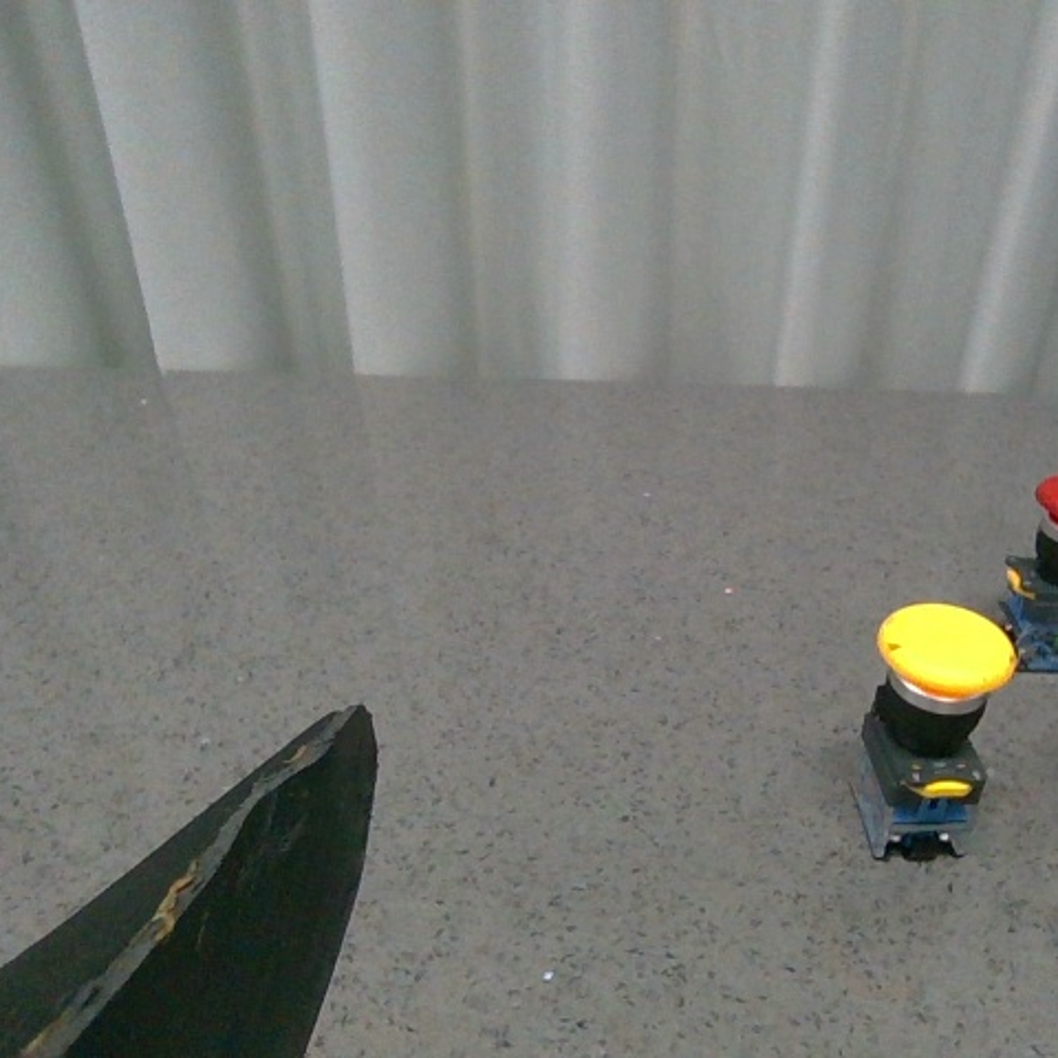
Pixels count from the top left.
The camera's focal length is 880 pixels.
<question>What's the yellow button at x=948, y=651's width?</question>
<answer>3.8 centimeters</answer>
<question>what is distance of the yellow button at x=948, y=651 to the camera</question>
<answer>25.1 centimeters</answer>
